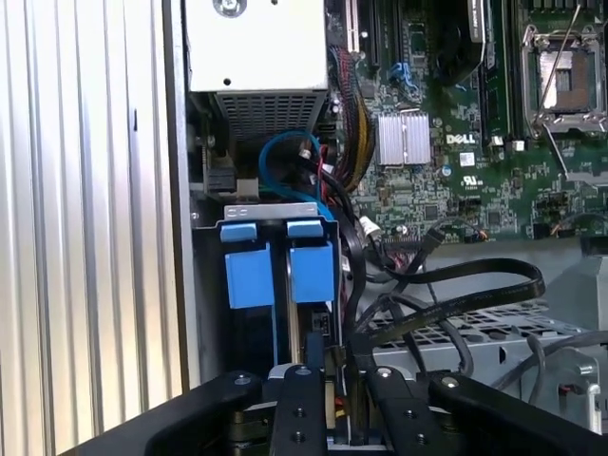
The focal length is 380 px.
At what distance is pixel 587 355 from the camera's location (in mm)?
195

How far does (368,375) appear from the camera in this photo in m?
0.12

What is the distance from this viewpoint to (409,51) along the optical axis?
0.32 metres

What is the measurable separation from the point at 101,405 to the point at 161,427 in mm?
285

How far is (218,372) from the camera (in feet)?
0.79

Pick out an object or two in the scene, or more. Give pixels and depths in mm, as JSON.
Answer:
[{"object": "disk", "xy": [311, 275], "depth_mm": 178}]

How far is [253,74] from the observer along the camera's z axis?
166mm

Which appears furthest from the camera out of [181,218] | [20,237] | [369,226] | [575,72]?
[575,72]

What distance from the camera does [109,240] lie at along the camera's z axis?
318 mm

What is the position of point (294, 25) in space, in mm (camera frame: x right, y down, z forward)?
(-5, -93, 168)

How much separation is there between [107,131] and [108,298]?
0.14 meters

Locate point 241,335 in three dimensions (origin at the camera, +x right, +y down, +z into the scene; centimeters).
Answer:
(-5.1, 8.4, 30.5)

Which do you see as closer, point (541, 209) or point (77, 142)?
point (77, 142)

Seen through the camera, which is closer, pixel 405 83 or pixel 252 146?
pixel 252 146

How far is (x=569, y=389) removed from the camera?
0.20 meters

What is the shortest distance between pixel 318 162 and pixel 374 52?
0.473 feet

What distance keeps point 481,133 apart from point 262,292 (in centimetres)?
25.9

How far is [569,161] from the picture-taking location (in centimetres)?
33.7
